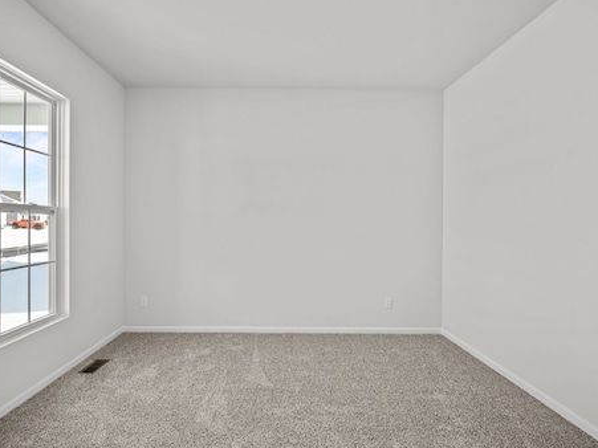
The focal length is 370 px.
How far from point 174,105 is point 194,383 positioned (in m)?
3.02

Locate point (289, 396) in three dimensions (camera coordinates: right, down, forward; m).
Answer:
(-0.07, 1.27, 2.69)

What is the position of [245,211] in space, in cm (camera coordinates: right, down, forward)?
(-63, -14, 424)

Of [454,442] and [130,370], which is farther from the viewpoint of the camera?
[130,370]

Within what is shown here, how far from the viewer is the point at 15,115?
254 centimetres

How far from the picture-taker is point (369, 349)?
3.76 meters

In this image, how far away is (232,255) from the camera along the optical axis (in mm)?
4239

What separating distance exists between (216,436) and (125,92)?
376 cm

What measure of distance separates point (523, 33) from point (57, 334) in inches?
175

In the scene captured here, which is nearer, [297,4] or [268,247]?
[297,4]

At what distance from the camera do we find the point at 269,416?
2.40 meters

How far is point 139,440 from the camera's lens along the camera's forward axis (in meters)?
2.09

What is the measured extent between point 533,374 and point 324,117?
314 centimetres

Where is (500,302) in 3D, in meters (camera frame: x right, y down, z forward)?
(1.74, 0.69, 3.27)

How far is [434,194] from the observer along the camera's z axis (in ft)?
14.3

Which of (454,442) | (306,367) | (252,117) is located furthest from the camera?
(252,117)

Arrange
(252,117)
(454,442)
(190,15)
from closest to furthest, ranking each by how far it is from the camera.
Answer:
(454,442), (190,15), (252,117)

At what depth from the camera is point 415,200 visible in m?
4.34

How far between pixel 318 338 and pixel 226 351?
3.48 feet

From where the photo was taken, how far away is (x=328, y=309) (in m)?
4.29

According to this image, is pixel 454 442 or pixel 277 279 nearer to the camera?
pixel 454 442

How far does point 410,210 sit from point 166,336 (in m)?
3.14

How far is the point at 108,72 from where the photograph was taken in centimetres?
373
